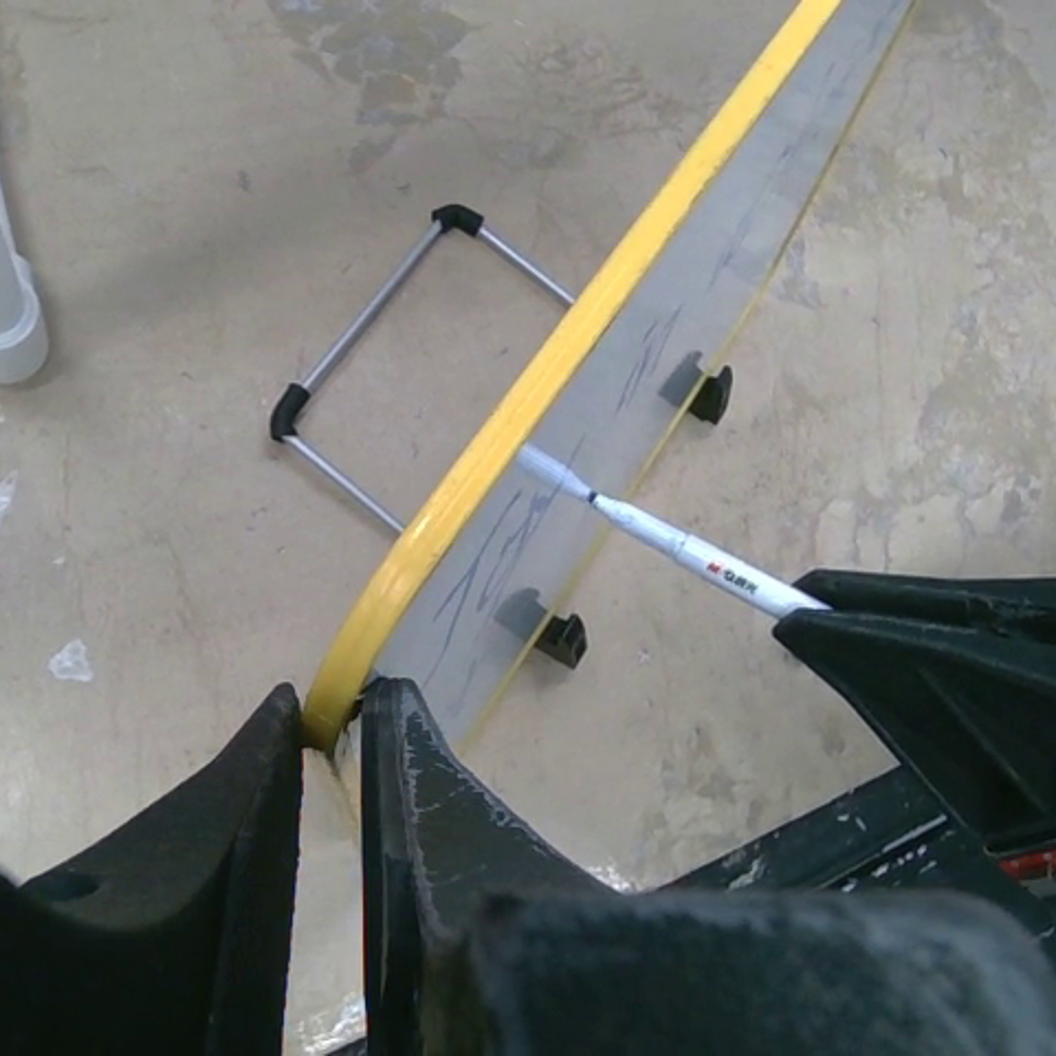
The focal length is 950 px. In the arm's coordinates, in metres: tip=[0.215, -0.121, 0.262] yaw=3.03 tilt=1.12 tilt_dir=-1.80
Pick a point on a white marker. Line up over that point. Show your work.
White marker: at (691, 551)
Spot straight below the gripper: (348, 691)
Offset right in the image ≈ 0.120 m
Offset up in the image ≈ 0.053 m
Image right, in the arm's axes = (cos(yaw), sin(yaw)) = (cos(3.03), sin(3.03)) = (-0.994, 0.111)
Image up, in the arm's axes = (-sin(yaw), cos(yaw)) = (-0.111, -0.994)
Move = offset right · image right + offset up · image up = 0.120 · (-0.994, 0.111) + 0.053 · (-0.111, -0.994) = (-0.125, -0.039) m
New position = tip + move = (0.215, -0.121) + (-0.125, -0.039) = (0.090, -0.160) m
Length of the move = √((-0.125)² + (-0.039)²) = 0.131 m
Lined up already (within 0.02 m)? 0.131 ≥ 0.02, so no
